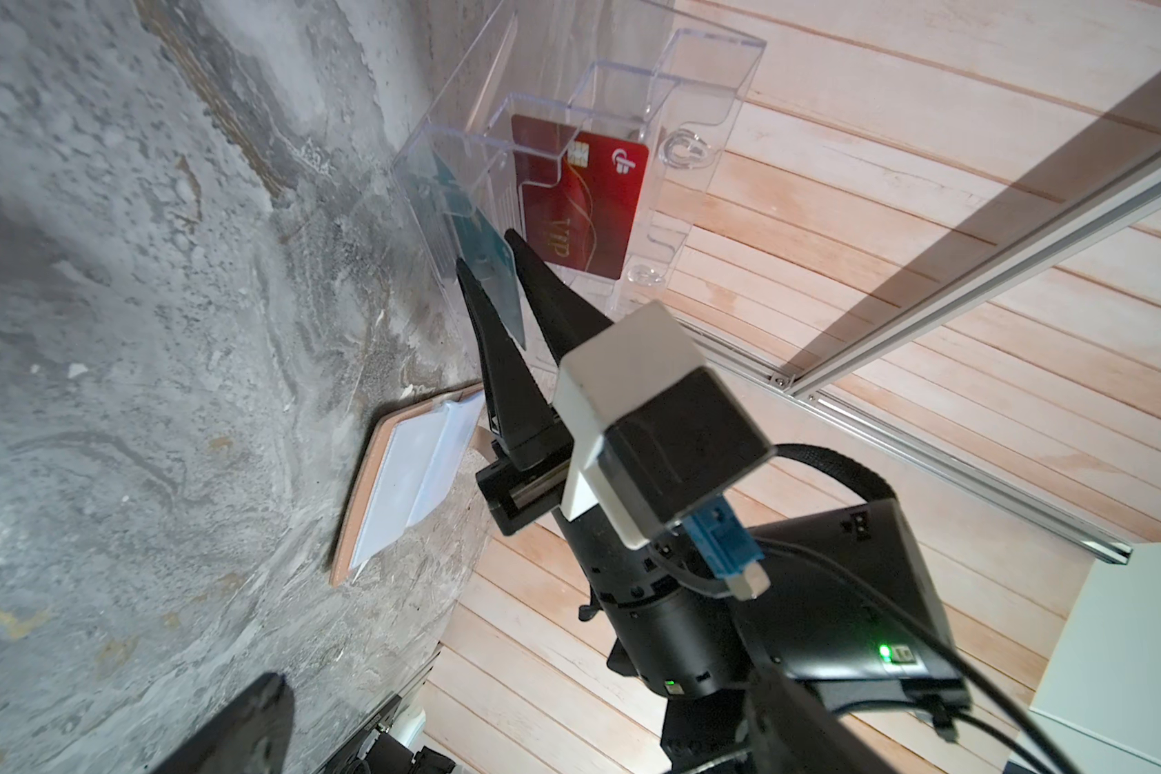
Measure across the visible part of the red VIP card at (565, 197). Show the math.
Actual size ≈ 5.3 cm
Opposite edges: (517, 186), (635, 213)
Size in pixels = √((635 - 517)² + (213 - 186)²) = 121 px
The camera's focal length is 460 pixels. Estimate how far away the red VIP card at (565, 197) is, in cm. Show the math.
Distance = focal length × actual size / size in pixels = 460 × 5.3 / 121 = 20.1 cm
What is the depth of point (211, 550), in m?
0.171
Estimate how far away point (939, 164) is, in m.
0.430
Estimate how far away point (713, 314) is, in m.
0.834
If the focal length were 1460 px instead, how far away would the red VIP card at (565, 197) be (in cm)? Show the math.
Distance = focal length × actual size / size in pixels = 1460 × 5.3 / 121 = 64.0 cm
